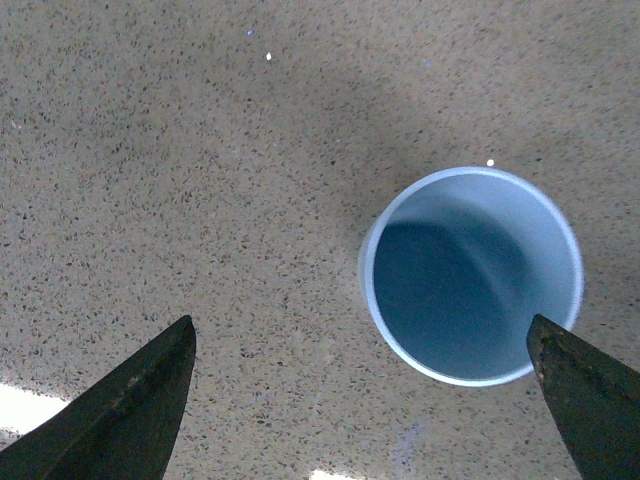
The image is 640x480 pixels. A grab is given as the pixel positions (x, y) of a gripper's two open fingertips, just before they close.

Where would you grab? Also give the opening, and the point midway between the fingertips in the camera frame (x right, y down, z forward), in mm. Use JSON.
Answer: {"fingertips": [[338, 285], [539, 310]], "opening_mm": 90, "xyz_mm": [53, 23, 174]}

